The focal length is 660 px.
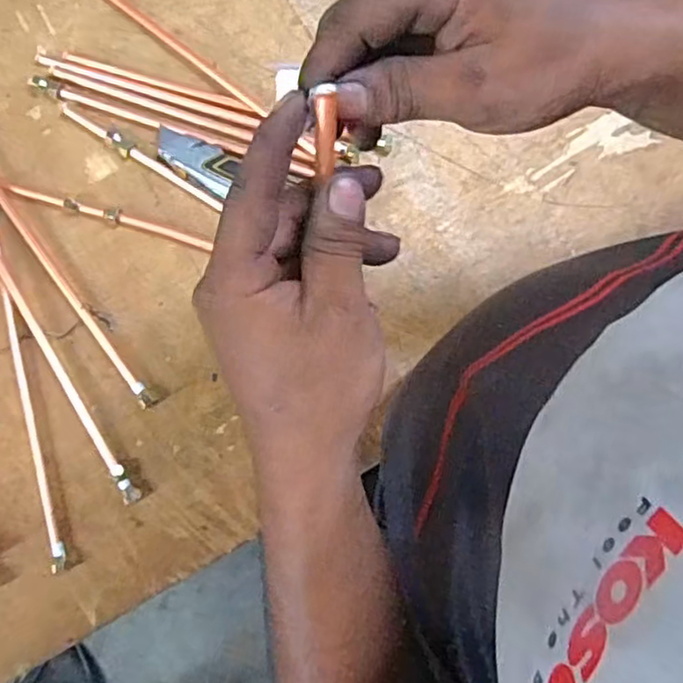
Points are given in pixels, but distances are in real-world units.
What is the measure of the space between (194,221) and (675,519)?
1.423ft

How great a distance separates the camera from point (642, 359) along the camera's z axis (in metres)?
0.248

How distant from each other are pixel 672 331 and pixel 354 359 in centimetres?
11.0

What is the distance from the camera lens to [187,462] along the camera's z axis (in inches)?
20.28

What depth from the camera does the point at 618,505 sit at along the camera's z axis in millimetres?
203

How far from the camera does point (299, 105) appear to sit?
0.243m

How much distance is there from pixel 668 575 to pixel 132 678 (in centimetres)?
125.8

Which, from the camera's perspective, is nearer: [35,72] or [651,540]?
[651,540]

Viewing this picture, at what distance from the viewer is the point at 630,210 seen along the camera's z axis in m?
0.583

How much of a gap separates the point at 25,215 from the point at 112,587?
12.08 inches

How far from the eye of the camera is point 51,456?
0.504 metres

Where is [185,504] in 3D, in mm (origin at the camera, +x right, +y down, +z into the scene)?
(-125, 127, 511)

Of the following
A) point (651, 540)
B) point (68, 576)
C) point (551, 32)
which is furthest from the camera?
point (68, 576)

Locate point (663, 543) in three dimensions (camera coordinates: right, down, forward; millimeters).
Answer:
(79, 51, 186)

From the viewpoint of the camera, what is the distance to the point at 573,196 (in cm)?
58.1

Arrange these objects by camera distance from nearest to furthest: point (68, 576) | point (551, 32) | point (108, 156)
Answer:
point (551, 32), point (68, 576), point (108, 156)

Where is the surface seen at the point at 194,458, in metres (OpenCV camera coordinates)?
(-0.119, 0.092, 0.516)

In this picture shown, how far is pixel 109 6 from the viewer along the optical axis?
1.807 ft

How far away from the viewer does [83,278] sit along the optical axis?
20.51 inches

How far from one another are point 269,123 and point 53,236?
0.352 metres

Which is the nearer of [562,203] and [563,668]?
[563,668]

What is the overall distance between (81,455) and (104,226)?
0.191m

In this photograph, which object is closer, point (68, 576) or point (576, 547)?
point (576, 547)
